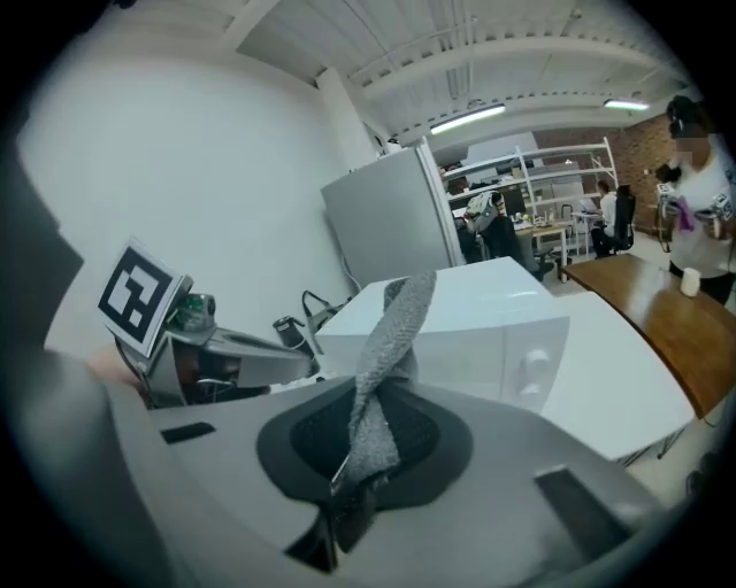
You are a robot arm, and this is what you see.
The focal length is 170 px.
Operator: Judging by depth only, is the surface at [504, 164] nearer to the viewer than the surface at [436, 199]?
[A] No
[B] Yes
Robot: A
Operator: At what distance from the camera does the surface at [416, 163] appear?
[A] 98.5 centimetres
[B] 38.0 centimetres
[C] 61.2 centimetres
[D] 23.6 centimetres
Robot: C
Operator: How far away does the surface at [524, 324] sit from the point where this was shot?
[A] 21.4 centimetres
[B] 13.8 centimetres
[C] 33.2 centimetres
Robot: A
